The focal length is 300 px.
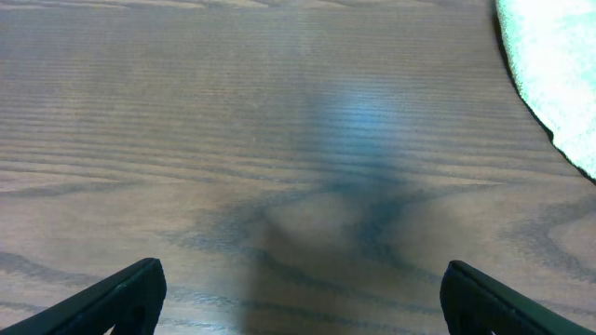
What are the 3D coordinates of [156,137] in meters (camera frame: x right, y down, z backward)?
(-0.107, -0.023, -0.226)

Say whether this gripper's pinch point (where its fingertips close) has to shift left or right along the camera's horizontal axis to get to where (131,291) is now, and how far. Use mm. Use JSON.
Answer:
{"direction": "left", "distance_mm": 43}

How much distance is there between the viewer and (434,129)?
22.3 cm

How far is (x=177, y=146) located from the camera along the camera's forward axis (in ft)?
0.729

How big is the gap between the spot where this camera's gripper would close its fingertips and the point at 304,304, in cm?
9.4

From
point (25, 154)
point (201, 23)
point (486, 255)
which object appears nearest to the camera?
point (486, 255)

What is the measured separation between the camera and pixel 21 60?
0.262m

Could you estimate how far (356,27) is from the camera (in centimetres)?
26.8

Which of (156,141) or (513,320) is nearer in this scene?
(513,320)

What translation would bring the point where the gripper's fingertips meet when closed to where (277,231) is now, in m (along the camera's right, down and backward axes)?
(-0.014, 0.007, -0.100)

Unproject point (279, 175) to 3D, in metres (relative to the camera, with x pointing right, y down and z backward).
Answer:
(-0.014, 0.005, -0.211)

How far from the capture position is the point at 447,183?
206mm

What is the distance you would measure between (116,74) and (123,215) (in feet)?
0.412

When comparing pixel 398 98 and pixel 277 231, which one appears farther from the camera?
pixel 398 98

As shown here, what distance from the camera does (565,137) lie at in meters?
0.216

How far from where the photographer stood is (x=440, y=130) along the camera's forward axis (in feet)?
0.731

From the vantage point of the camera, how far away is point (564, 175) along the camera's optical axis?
0.207 metres

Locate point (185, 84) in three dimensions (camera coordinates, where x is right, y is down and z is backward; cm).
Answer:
(-9.3, -6.9, -24.5)

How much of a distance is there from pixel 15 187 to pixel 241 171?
16.1 centimetres

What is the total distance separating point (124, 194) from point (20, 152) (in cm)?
9.4

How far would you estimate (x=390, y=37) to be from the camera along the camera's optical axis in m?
0.262

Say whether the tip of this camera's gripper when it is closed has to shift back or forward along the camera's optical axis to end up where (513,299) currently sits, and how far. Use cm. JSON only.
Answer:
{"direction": "back", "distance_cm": 2.8}

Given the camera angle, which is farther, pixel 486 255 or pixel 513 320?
pixel 486 255

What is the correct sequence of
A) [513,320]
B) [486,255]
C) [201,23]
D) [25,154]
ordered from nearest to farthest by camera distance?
[513,320] → [486,255] → [25,154] → [201,23]

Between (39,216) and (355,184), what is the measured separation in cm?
21.5

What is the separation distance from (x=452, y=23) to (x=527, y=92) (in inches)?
3.49
